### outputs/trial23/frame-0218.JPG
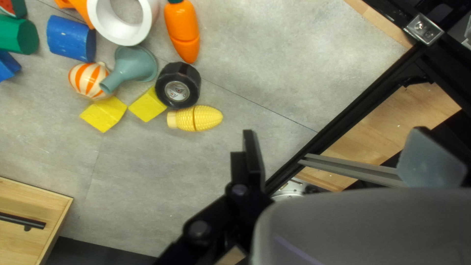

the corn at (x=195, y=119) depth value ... 36.2 centimetres
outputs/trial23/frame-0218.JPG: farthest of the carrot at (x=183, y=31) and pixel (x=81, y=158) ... Pixel (x=81, y=158)
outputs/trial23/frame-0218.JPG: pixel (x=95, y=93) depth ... 31.9 centimetres
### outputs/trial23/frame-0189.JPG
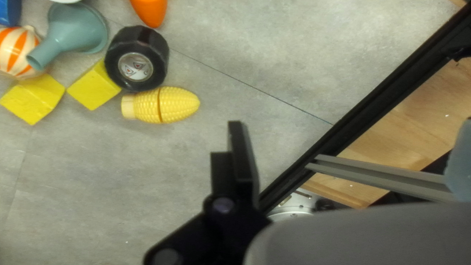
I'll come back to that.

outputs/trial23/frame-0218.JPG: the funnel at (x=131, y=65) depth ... 32.0 centimetres
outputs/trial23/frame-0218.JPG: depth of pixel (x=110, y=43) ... 32.4 centimetres
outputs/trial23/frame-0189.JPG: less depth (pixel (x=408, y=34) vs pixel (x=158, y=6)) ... Pixel (x=158, y=6)
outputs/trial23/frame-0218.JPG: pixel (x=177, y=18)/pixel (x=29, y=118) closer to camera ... Pixel (x=177, y=18)
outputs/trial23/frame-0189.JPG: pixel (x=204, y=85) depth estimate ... 38.2 centimetres
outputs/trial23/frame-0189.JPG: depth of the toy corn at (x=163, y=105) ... 35.9 centimetres
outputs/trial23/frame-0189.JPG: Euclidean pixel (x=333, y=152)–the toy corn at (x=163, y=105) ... 20.3 centimetres
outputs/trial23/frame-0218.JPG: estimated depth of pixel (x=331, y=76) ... 34.8 centimetres
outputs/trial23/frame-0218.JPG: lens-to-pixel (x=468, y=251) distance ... 6.4 centimetres
